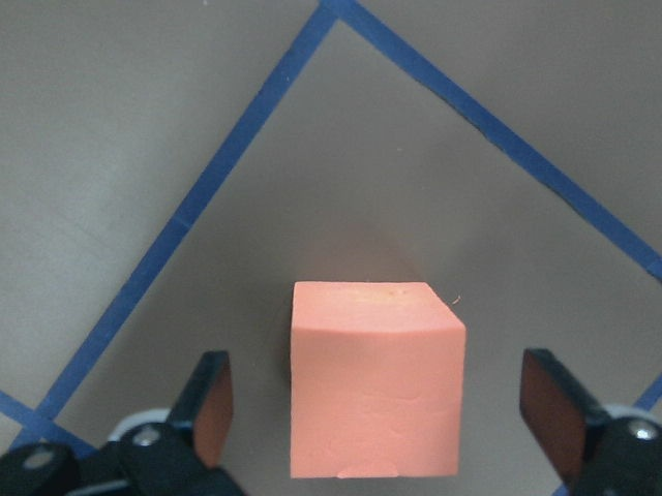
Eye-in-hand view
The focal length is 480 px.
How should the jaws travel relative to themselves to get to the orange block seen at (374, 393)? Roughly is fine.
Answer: Travel 0 cm right, 2 cm down and 1 cm forward.
